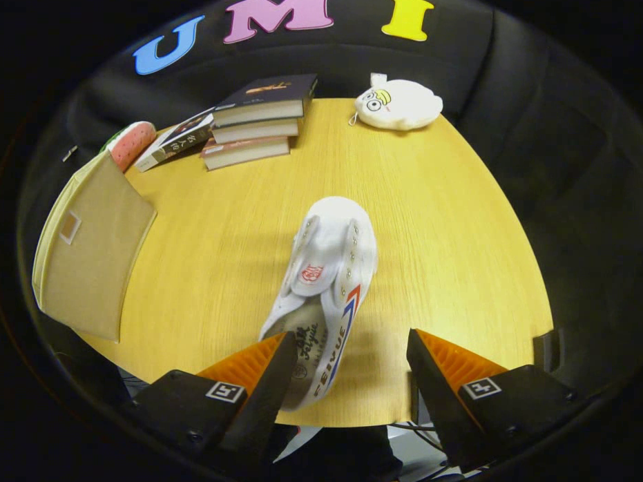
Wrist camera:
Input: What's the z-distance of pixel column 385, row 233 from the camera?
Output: Maybe 277 millimetres.
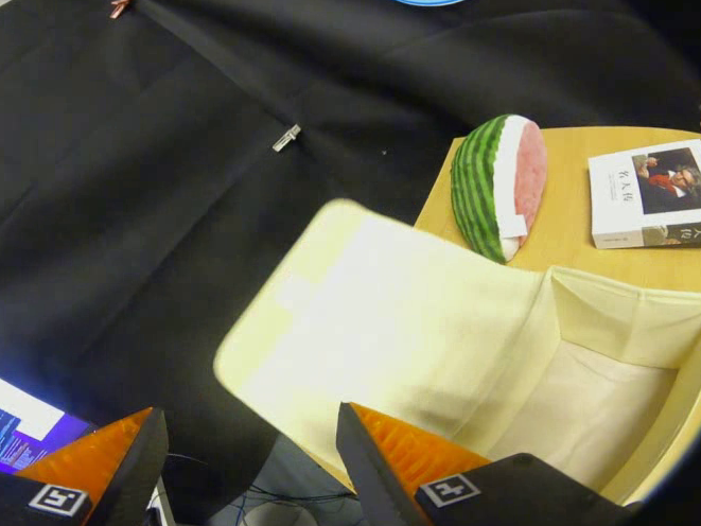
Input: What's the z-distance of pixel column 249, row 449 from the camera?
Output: Maybe 1097 millimetres.
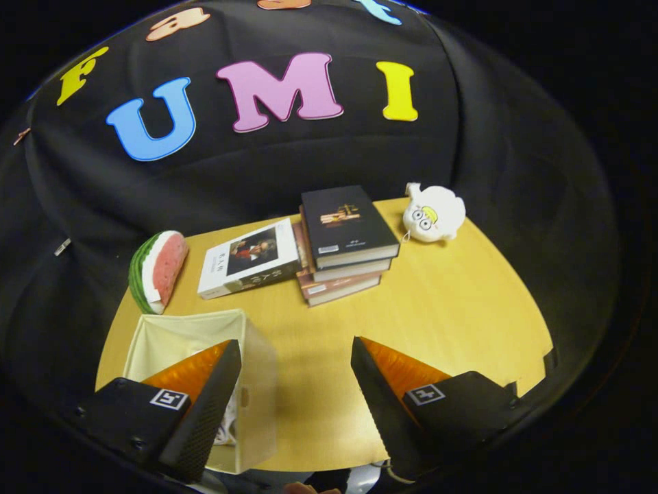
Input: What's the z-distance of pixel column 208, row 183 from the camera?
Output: Maybe 667 millimetres.
